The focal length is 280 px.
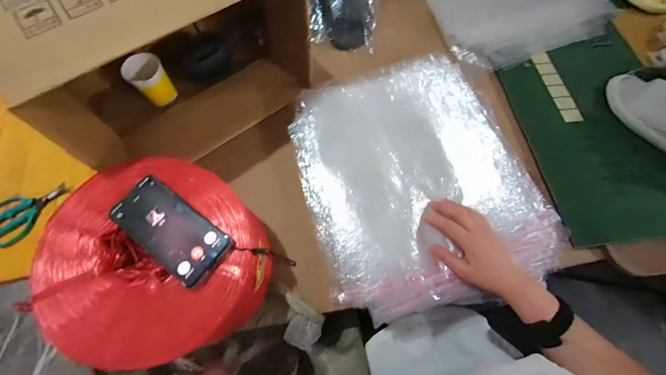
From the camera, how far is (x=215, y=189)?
1.319 feet

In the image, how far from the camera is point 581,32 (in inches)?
28.03

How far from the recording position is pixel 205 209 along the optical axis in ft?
1.272

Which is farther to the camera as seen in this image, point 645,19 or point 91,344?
point 645,19

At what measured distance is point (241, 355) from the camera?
20.83 inches

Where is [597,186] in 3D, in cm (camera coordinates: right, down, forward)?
(55.4, -0.1, 58.6)

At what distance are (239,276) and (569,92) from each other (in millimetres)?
750

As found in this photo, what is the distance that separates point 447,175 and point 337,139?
211 millimetres

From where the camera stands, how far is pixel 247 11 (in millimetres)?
595

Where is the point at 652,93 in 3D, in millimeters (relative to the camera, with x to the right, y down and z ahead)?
(632, -186, 553)

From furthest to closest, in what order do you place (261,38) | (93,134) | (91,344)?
1. (261,38)
2. (93,134)
3. (91,344)

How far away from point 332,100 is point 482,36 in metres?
0.550

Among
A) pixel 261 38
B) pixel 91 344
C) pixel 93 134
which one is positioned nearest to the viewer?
pixel 91 344

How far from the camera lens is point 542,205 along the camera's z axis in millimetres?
488

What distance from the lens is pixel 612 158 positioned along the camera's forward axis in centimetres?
55.9

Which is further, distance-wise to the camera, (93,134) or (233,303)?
(93,134)

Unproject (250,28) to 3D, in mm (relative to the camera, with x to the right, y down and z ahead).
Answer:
(-182, -348, 615)

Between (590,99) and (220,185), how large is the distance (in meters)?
0.767

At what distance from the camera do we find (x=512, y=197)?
48.1 centimetres

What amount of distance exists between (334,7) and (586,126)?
0.602m

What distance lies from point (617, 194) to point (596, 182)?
1.63 inches

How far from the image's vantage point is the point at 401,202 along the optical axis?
1.605 feet

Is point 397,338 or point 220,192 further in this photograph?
point 397,338
